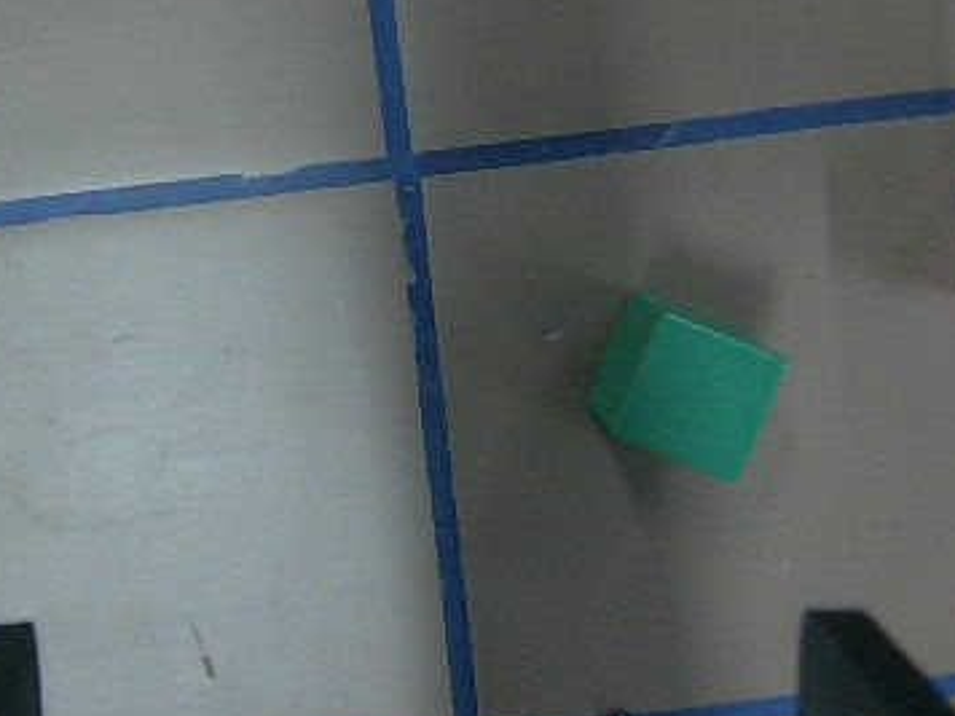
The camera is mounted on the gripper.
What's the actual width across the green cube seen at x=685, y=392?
0.062 m
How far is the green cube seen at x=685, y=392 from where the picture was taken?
0.452 m
